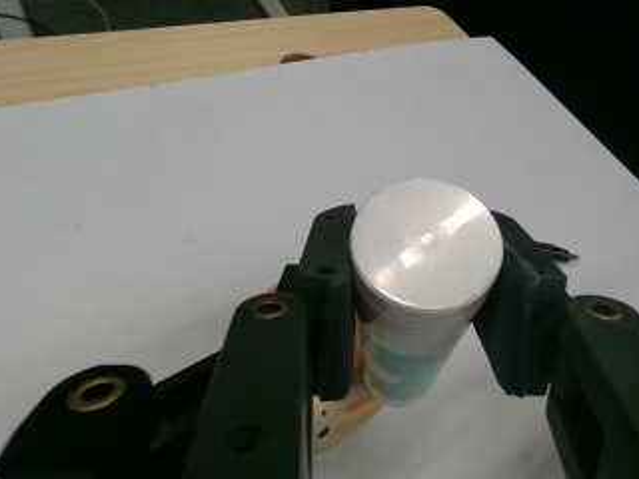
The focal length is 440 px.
The round silvery cap at (426, 236) is roughly 3.1 centimeters across.
The round silvery cap at (426, 236) has a depth from the camera of 9.2 centimeters.
